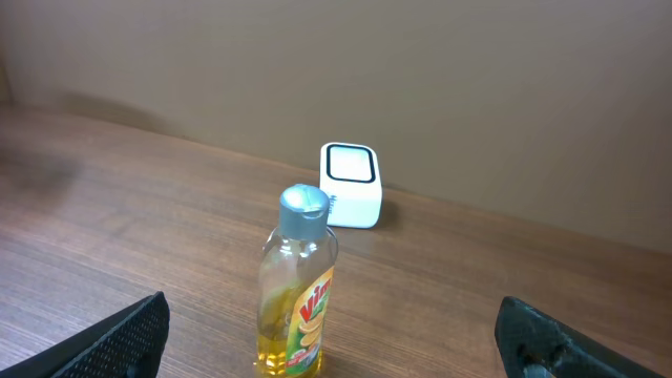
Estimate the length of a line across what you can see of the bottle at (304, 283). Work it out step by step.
True size ≈ 4.7 cm
Endpoints: (259, 277), (330, 287)
Size in the image = √((330 − 259)² + (287 − 277)²) = 72 px
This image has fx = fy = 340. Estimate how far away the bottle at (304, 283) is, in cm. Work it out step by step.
Distance from the camera = focal length × true size ÷ size in the image = 340 × 4.7 ÷ 72 = 22.2 cm
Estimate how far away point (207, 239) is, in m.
0.426
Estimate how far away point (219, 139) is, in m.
0.707
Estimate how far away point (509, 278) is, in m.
0.433
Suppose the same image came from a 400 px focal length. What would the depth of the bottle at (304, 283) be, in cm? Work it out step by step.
Distance from the camera = focal length × true size ÷ size in the image = 400 × 4.7 ÷ 72 = 26.1 cm
